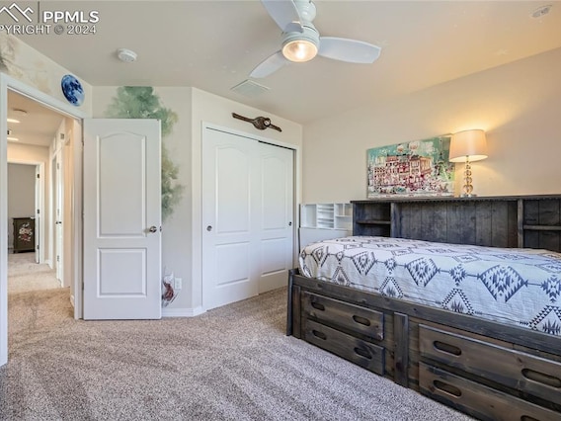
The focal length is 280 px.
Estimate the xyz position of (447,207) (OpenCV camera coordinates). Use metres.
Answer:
(1.67, -0.04, 2.68)

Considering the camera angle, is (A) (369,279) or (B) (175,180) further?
(B) (175,180)

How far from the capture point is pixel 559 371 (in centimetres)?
122

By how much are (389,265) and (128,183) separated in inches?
103

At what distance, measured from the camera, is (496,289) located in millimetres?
1412

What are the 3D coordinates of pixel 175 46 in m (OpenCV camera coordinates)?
(-0.84, -1.32, 2.28)

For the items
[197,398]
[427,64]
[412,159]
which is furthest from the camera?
[412,159]

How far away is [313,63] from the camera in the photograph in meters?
2.47

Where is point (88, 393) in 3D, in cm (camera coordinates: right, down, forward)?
(-117, 112, 174)

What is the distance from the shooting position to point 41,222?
5909 millimetres

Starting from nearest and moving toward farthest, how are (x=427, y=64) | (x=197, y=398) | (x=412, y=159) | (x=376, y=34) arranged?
1. (x=197, y=398)
2. (x=376, y=34)
3. (x=427, y=64)
4. (x=412, y=159)

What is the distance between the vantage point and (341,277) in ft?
6.90

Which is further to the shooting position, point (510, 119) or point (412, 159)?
point (412, 159)

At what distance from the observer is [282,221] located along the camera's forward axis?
4.14m

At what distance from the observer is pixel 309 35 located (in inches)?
64.5

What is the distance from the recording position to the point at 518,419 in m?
1.32

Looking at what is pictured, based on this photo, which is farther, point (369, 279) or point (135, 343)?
point (135, 343)

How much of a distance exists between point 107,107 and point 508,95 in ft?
12.9

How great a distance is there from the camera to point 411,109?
3042mm

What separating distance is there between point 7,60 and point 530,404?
13.0ft

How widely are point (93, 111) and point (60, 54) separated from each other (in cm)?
67

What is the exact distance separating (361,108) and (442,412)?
3.15 meters

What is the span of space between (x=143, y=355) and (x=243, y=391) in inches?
37.2
